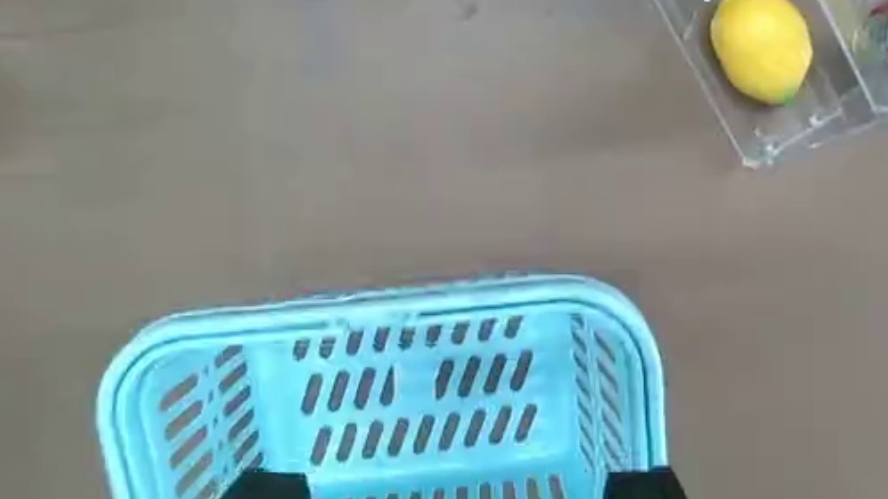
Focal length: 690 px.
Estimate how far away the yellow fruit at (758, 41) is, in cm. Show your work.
True size: about 7.5 cm
Opposite edges: (713, 19), (808, 66)
Apparent size = sqrt((808 - 713)^2 + (66 - 19)^2) = 106 px
Distance = focal length * true size / apparent size = 690 * 7.5 / 106 = 48.8 cm
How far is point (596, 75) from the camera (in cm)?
53.5
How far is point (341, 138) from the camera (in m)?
0.536
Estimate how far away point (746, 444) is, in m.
0.603
